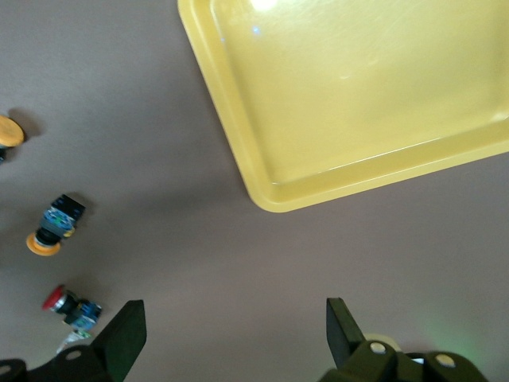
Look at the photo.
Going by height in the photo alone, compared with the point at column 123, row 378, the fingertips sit higher.
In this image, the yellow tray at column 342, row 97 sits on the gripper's right.
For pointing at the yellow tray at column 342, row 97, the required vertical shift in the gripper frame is up.
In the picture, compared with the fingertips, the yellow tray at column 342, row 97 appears higher.
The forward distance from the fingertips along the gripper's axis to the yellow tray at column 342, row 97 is 18.7 cm.
